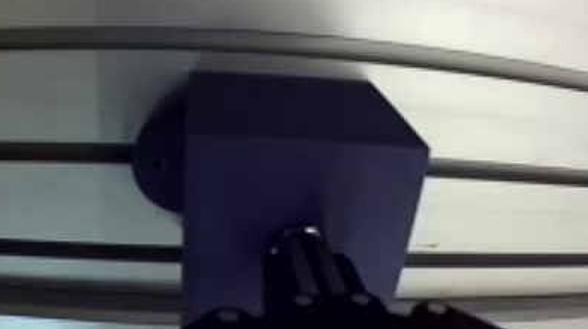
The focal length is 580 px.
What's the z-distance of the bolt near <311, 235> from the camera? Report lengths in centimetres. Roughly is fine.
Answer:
18 cm
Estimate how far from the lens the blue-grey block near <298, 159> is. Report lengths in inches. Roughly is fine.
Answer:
7 in
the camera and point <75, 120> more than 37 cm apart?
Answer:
No
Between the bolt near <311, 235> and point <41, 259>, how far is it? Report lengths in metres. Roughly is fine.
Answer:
0.15 m
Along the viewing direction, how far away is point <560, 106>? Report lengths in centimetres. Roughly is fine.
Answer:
26 cm
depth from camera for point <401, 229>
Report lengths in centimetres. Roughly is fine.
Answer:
18 cm
